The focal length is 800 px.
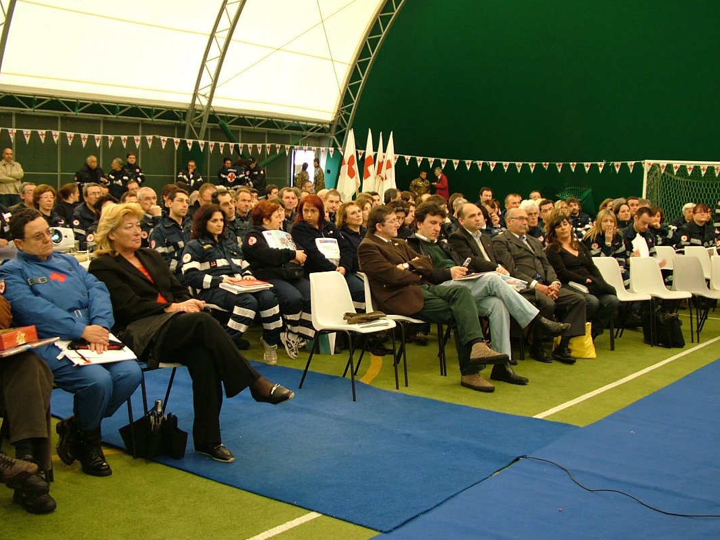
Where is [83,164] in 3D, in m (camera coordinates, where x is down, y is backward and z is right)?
(-2.06, -15.79, -5.40)

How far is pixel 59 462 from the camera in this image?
3871 millimetres

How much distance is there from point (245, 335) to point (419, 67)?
13134 millimetres

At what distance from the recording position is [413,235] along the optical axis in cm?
629

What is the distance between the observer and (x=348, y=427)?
4.46 m

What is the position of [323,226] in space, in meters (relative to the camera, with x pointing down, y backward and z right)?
(-0.36, -6.68, -0.30)

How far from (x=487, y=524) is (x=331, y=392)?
7.12ft

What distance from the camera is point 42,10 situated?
519 inches

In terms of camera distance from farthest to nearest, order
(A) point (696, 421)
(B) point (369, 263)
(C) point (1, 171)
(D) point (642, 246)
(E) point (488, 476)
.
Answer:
(C) point (1, 171)
(D) point (642, 246)
(B) point (369, 263)
(A) point (696, 421)
(E) point (488, 476)

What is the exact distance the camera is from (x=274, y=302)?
5.99 metres

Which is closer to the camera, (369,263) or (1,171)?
(369,263)

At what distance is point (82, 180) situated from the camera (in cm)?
1357

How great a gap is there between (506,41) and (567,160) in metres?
2.95

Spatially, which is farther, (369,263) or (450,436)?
(369,263)

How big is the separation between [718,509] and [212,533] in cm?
211

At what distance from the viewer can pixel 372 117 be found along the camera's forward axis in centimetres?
1976

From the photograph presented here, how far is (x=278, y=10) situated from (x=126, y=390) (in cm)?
1358

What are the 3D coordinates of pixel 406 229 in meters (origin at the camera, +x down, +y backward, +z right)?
(-0.40, -7.94, 0.46)

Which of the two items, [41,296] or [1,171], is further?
[1,171]

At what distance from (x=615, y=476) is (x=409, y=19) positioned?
16.4 metres

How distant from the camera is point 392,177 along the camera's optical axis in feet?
47.1

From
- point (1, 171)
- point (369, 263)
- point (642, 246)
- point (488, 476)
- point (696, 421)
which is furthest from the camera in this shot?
point (1, 171)

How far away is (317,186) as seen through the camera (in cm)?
1796
